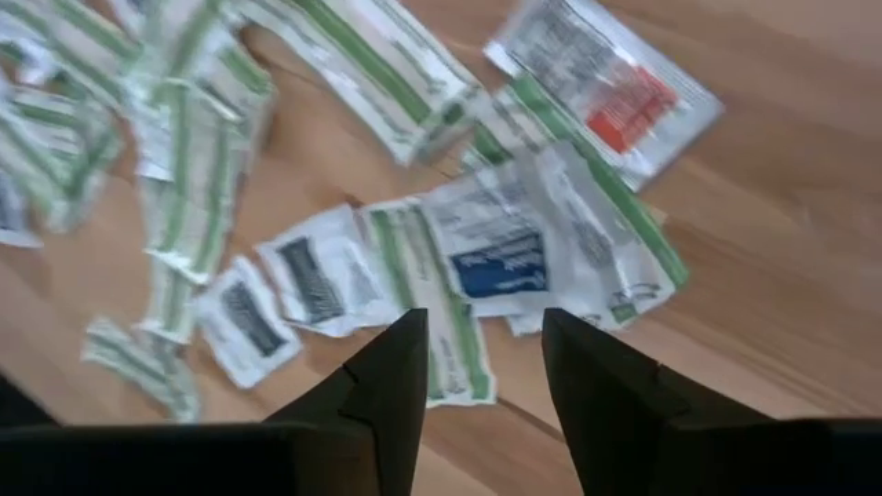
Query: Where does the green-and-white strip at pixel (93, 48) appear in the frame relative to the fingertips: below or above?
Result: above
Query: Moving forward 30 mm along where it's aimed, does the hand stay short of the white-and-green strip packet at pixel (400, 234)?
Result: yep
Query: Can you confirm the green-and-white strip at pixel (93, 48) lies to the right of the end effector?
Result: nope
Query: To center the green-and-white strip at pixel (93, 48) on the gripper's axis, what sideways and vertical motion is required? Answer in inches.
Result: left: 6.9 in and up: 2.8 in
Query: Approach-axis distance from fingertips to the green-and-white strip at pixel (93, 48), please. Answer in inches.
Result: around 5.0 in
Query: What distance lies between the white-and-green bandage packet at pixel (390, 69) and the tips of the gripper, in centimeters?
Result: around 9.1 cm
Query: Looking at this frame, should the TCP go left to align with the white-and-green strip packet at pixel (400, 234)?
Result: yep
